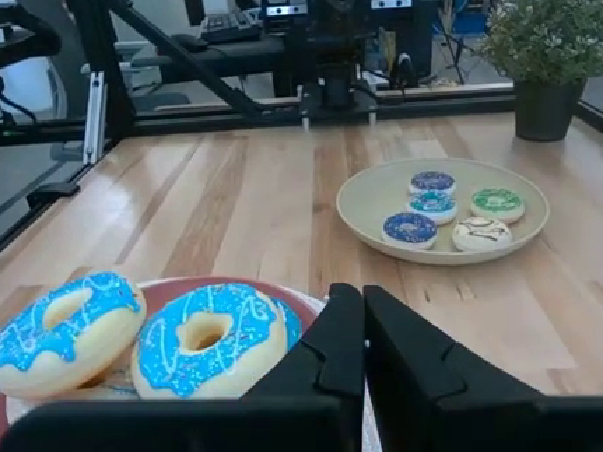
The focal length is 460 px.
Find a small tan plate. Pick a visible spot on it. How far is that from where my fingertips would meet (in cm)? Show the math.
Where the fingertips would meet: pixel (360, 303), depth ≈ 10.9 cm
Small tan plate: pixel (374, 195), depth ≈ 49.2 cm
Forward = object depth - fingertip depth = 49.2 - 10.9 = 38.3 cm
Right of the fingertips ≈ 5.2 cm
Down from the fingertips ≈ -5.1 cm
Distance = √(forward² + right² + down²) = √(38.3² + 5.2² + (-5.1)²) = 39.0 cm
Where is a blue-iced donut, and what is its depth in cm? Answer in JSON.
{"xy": [62, 340], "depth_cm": 22.3}
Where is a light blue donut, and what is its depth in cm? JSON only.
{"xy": [23, 339], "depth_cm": 22.9}
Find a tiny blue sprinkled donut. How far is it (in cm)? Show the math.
Location: (410, 228)
Opposite edges: (382, 230), (437, 230)
Size in the image = 437 - 382 = 55 px
True size ≈ 4.8 cm
Depth = focal length × true size / size in the image = 460 × 4.8 / 55 = 40.1 cm
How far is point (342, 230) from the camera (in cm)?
45.4
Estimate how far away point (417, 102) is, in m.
0.76
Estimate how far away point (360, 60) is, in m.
0.70
